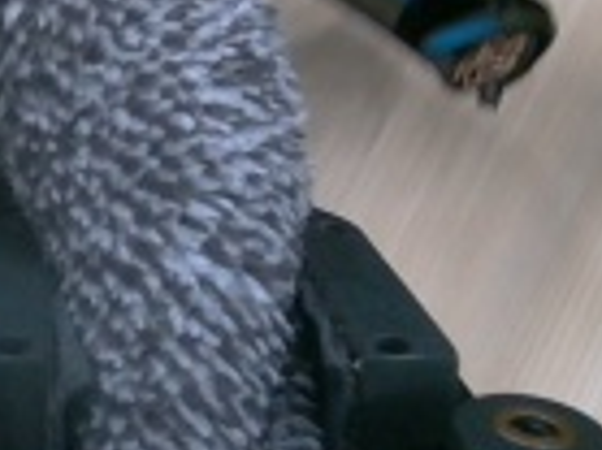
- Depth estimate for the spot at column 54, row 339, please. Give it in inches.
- 3.0 in
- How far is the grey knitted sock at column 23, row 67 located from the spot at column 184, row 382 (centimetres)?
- 3.2 cm
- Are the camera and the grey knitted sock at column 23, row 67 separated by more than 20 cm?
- No
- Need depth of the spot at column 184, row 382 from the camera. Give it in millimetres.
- 78 mm
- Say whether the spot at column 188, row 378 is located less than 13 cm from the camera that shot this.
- Yes
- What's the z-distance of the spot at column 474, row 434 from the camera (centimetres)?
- 7.7 cm
